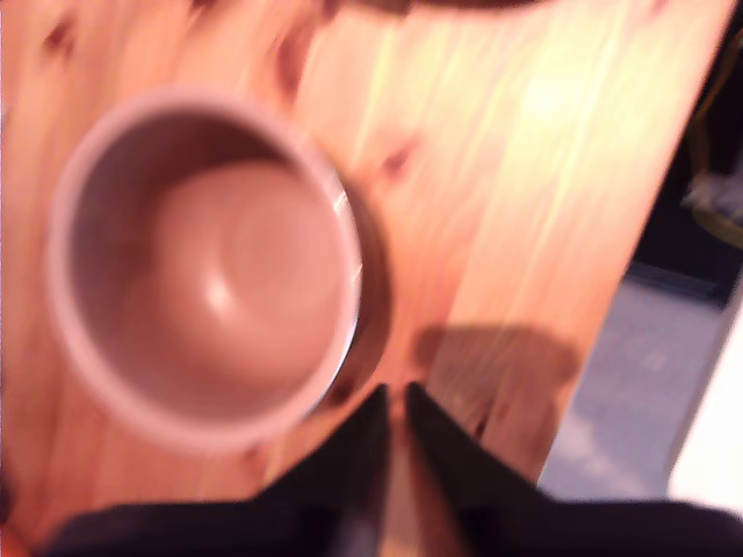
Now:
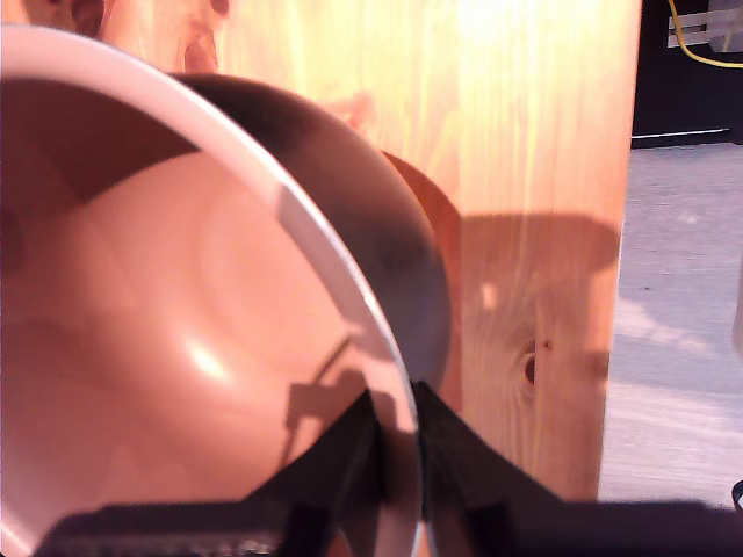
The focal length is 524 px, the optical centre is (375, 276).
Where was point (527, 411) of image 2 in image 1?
hidden
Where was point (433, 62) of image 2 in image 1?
[490, 132]
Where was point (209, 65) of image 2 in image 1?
[299, 60]
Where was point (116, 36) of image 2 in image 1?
[224, 7]
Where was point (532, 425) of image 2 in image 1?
hidden
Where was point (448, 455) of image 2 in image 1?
on the gripper
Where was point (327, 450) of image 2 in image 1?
on the gripper
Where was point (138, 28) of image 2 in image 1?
[246, 8]
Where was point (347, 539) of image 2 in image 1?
on the gripper
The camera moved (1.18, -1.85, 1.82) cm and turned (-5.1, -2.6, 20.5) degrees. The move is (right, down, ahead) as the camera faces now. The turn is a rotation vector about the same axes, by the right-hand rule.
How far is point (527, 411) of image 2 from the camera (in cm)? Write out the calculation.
Match in image 1: hidden, so can't triangulate
Estimated depth ≈ 33.5 cm
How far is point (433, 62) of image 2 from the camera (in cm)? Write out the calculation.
Match in image 1: (490, 132)
Lens distortion: small
Corrected for the turn = (490, 132) rotated by (5.1, 2.6, -20.5) degrees = (450, 43)
Disparity in y = 43 - 62 = -19 px
Pixels from centre = 43 - 276 = -233 px
Depth = (focal length * move down - pixels from centre * move ahead) / disparity = (524 * (-1.85) - (-233) * 1.82) / (-19) = (-969.4 - (-424.06)) / (-19) = -545.34 / (-19) = 28.7 cm
